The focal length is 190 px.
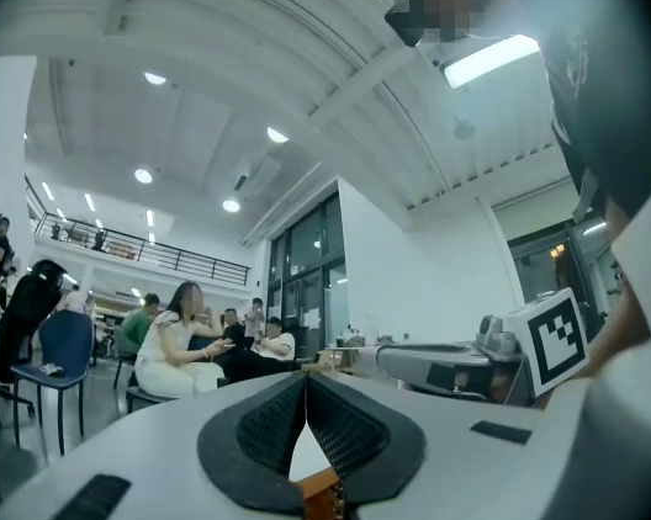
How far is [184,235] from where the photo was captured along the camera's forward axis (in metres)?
5.396

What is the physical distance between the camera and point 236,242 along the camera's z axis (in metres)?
6.872

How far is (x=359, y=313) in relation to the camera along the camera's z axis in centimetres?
296.6

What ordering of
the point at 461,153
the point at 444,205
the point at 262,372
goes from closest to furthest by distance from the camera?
the point at 262,372 → the point at 461,153 → the point at 444,205

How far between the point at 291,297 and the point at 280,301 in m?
0.512

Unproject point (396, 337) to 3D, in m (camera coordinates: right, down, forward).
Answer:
(1.007, 1.056, 2.400)

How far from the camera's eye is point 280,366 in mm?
1590

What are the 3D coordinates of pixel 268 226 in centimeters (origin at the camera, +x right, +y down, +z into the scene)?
(-203.4, -124.2, 642.0)

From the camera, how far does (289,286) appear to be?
529.6cm

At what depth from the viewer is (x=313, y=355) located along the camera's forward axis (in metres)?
3.682

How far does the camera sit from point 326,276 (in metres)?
4.276

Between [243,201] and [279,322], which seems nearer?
[279,322]

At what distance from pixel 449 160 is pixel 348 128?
1.272 m

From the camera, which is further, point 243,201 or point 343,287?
point 243,201

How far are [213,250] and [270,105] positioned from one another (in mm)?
6239

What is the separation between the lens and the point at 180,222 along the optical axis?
17.489 ft

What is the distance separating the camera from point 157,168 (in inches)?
156.36

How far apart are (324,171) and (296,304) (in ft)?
11.539

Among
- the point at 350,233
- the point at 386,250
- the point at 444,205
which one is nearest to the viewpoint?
the point at 444,205

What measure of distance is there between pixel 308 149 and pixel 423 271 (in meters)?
2.062

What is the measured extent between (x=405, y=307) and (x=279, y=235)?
5.244m

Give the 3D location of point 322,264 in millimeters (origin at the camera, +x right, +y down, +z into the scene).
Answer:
(-70, 99, 4344)
